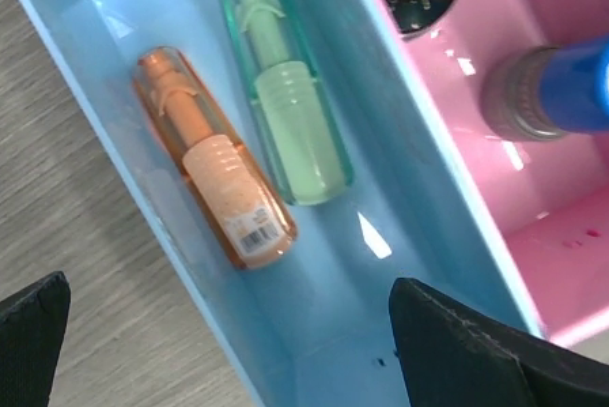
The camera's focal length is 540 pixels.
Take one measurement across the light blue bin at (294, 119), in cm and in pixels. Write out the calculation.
Physical size: about 7.3 cm
Edge pixels: (142, 208), (404, 57)
Size in the image = sqrt((404 - 142)^2 + (208 - 57)^2) = 302 px
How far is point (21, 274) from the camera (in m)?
0.208
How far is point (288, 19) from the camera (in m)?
0.181
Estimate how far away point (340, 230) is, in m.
0.203
